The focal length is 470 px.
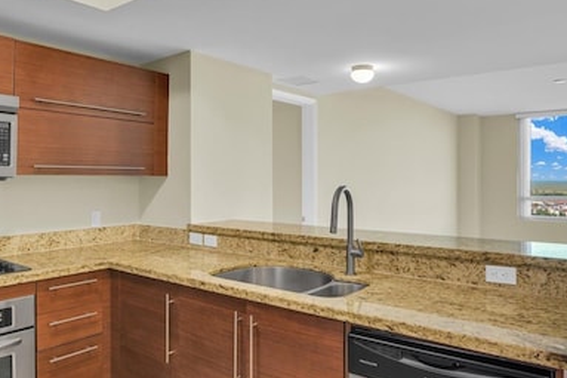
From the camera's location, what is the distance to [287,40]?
2.92 m

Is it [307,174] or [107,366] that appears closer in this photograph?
[107,366]

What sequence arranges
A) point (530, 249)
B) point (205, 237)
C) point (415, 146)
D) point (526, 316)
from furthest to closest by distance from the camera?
point (415, 146) > point (205, 237) > point (530, 249) > point (526, 316)

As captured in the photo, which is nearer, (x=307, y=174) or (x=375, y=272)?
(x=375, y=272)

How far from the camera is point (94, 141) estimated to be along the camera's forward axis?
9.19 ft

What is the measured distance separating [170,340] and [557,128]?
808 centimetres

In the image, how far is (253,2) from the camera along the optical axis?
89.9 inches

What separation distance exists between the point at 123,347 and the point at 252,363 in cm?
96

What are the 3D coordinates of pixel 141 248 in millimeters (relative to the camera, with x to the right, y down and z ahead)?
(-941, 386, 3094)

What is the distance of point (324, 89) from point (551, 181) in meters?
5.71

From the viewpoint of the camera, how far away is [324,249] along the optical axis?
2.58 m

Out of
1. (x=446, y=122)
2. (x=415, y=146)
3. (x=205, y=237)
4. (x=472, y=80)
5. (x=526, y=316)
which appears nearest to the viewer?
(x=526, y=316)

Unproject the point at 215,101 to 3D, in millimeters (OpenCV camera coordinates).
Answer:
(-490, -629, 3311)

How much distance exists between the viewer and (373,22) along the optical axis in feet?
8.58

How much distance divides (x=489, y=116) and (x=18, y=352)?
8.47 meters

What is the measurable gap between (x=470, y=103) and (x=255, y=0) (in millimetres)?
5921

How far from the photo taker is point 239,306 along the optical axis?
6.71 ft

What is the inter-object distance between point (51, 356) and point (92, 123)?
1.30m

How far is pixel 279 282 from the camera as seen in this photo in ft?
8.68

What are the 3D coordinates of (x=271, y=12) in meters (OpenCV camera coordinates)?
(-0.06, -0.93, 2.42)

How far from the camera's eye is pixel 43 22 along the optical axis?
2.56m

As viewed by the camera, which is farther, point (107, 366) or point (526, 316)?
point (107, 366)

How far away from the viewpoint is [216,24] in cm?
260
